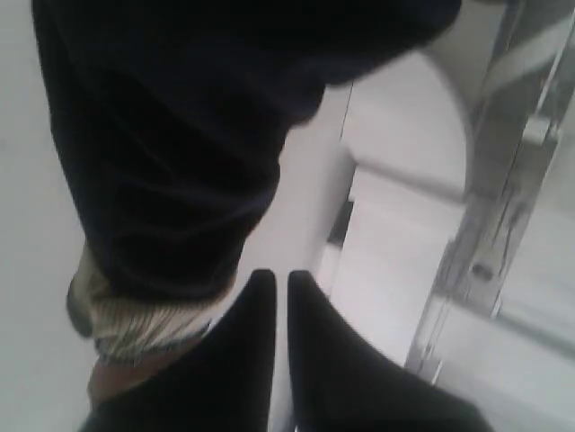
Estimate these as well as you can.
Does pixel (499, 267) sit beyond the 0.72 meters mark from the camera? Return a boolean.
True

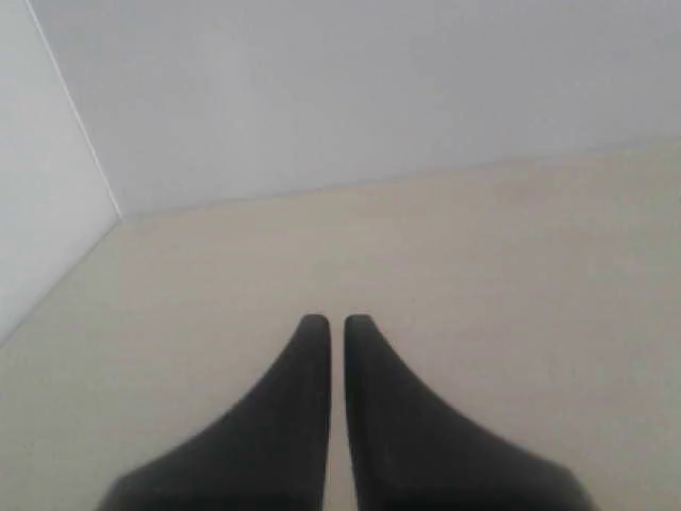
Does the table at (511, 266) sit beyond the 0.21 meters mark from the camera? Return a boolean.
True

